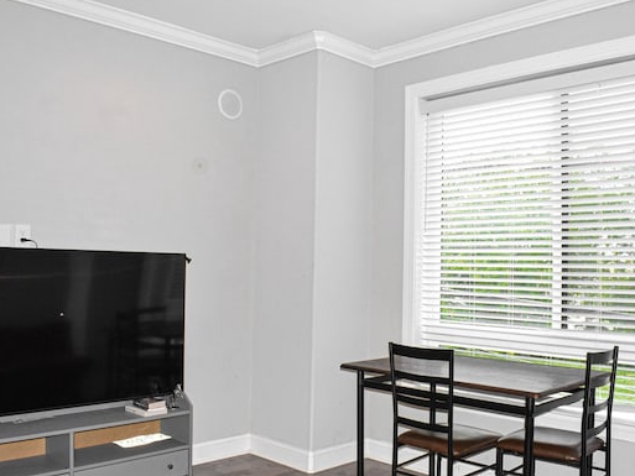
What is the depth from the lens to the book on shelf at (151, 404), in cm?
390.0
